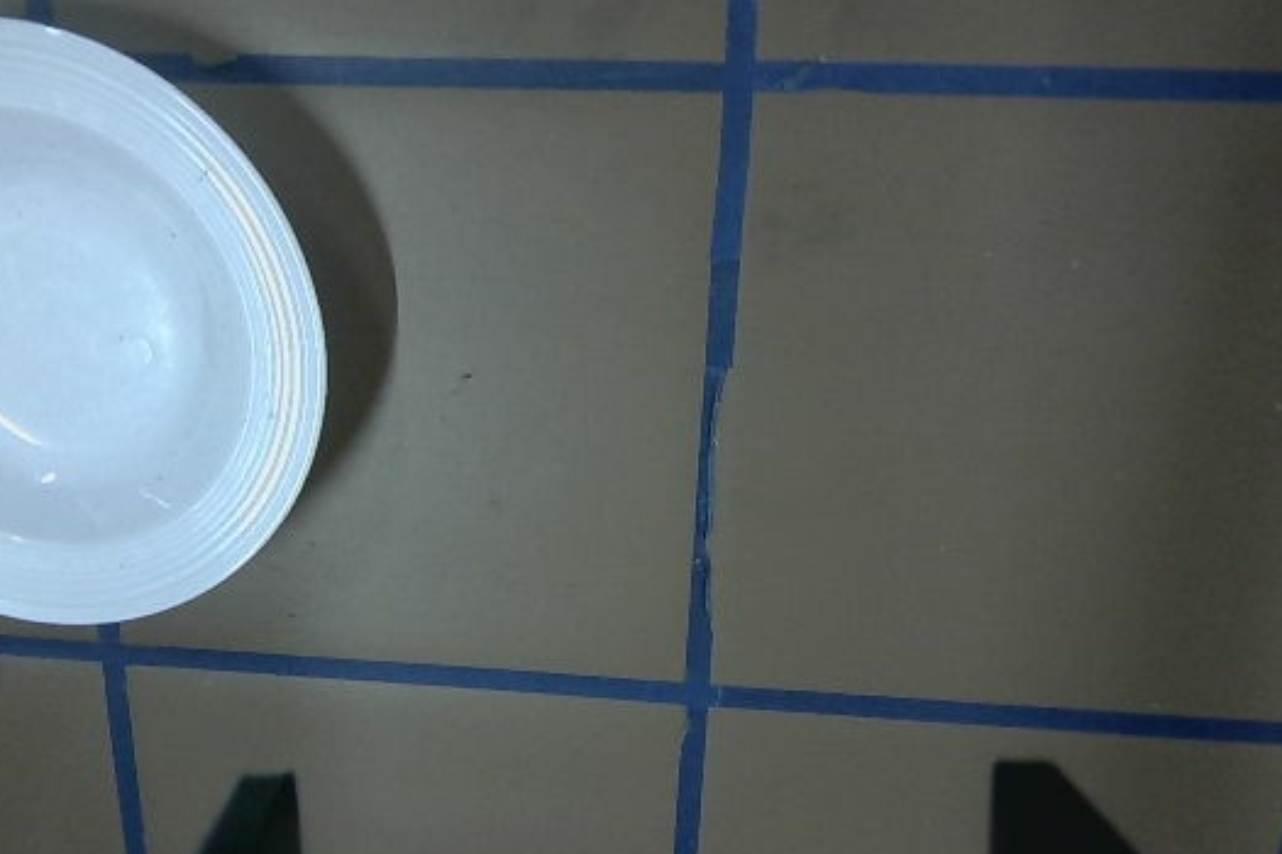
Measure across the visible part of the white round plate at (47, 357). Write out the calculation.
Actual size ≈ 22.3 cm
Opposite edges: (46, 28), (46, 620)
Size in the image = 620 − 28 = 592 px
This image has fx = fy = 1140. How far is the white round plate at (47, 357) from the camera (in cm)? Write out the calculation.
Depth = focal length × actual size / size in the image = 1140 × 22.3 / 592 = 42.9 cm
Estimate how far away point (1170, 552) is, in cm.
41.8
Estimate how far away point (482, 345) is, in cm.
42.2
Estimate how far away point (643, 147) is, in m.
0.394
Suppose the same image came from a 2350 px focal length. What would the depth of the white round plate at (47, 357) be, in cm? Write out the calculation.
Depth = focal length × actual size / size in the image = 2350 × 22.3 / 592 = 88.5 cm
